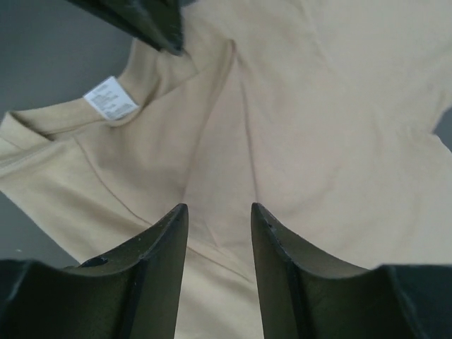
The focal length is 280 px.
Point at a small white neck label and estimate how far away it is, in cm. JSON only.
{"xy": [109, 98], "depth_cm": 23.4}
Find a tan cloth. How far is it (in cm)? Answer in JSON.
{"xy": [300, 107], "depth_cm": 26.5}
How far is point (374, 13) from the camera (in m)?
0.280
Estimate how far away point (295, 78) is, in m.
0.266
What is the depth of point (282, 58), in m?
0.264
